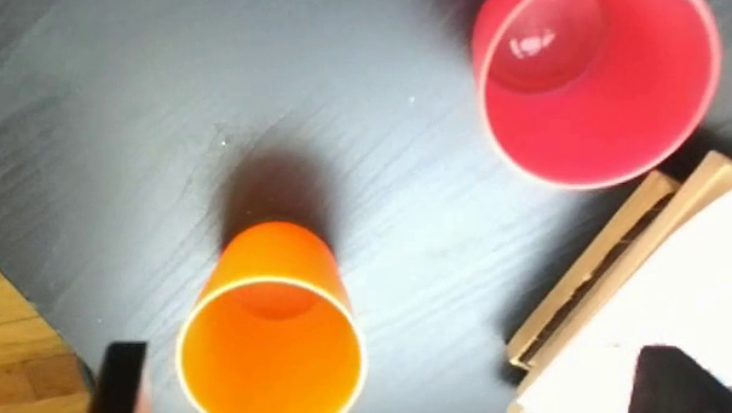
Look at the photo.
How far is point <698, 133> to the orange cup at pixel <272, 360>? 21.1 cm
Please report the distance between the lens and the orange cup at pixel <272, 360>. 41.2 cm
Say whether point <698, 133> is located less than 80 cm from the camera that shot this. Reply YES or NO. YES
Distance of point <607, 9> from the lens? 38.6 cm
Give me the depth of point <387, 110>. 40.5 cm
distance from camera to point <559, 219>? 43.0 cm
Depth estimate for point <605, 229>, please. 43.0 cm
